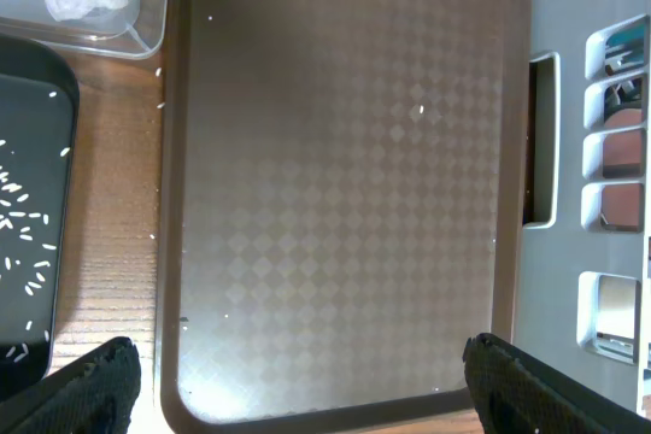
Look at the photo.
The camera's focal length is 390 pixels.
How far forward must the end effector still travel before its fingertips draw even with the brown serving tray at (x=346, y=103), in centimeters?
23.5 centimeters.
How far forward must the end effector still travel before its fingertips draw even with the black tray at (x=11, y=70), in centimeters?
16.3 centimeters.
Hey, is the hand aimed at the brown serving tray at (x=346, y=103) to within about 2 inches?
Yes.
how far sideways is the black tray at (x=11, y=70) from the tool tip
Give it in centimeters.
I'd say 16.3 centimeters to the left.
